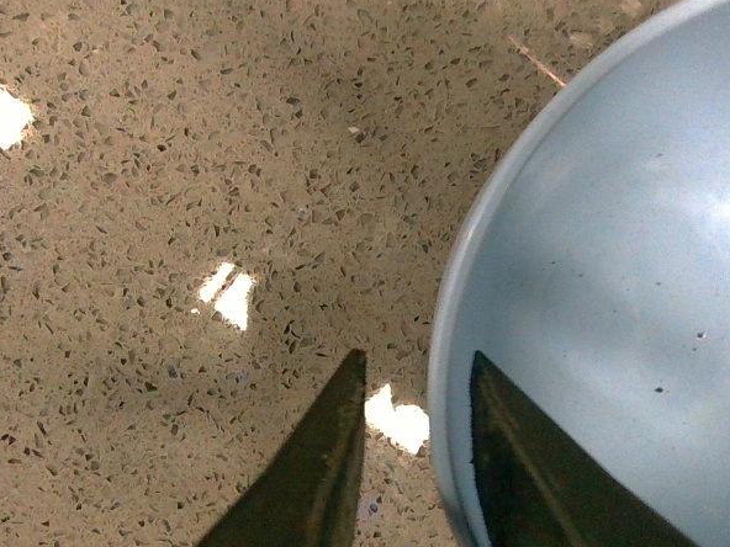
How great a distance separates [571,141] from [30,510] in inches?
6.28

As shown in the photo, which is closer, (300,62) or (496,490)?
(496,490)

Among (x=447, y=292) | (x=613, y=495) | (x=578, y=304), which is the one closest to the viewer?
(x=613, y=495)

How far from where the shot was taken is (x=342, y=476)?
0.228 ft

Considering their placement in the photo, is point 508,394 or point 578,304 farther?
point 578,304

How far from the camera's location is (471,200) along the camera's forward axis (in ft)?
0.419

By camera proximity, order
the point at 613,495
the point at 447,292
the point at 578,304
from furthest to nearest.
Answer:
1. the point at 578,304
2. the point at 447,292
3. the point at 613,495

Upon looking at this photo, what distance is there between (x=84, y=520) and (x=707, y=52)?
6.91 inches

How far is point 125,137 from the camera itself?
4.70 inches

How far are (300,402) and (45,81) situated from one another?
100 mm

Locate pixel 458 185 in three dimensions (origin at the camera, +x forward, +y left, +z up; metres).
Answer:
(0.127, -0.024, 0.023)

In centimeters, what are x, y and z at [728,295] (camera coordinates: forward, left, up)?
(12.5, -9.3, -0.6)

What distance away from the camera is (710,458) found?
0.124 m

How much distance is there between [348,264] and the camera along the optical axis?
127 millimetres

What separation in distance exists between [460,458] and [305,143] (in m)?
0.081

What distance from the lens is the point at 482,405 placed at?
0.083 m

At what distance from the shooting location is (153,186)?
121 millimetres

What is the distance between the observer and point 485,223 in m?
0.079

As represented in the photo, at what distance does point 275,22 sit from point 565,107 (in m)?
0.074

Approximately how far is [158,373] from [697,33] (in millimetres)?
134

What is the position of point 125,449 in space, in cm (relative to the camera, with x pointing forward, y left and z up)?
(12.7, 6.2, -4.6)

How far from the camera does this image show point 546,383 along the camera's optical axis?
12.0 centimetres

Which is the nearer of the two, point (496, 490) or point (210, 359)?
point (496, 490)
